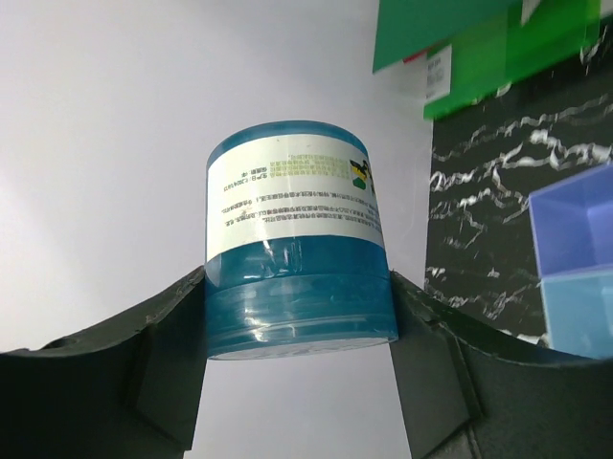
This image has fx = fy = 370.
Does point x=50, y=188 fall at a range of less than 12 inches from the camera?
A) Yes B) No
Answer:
B
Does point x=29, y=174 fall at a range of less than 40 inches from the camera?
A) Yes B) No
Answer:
A
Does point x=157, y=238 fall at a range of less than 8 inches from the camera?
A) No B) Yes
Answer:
A
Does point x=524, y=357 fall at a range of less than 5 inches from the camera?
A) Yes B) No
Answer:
A
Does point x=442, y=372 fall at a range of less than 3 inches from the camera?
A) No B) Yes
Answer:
A
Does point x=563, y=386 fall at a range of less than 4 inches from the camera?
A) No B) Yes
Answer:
B
